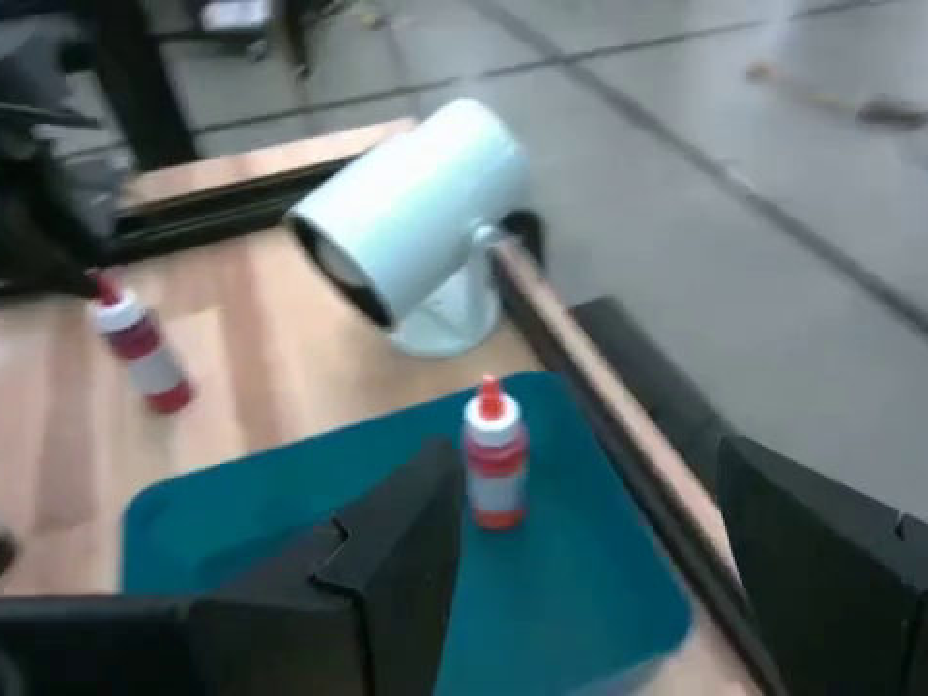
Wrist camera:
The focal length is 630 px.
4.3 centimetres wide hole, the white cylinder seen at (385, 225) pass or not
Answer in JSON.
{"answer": false}
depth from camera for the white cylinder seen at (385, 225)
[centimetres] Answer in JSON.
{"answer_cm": 39.9}
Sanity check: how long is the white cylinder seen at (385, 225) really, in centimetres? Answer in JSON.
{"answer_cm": 16.3}
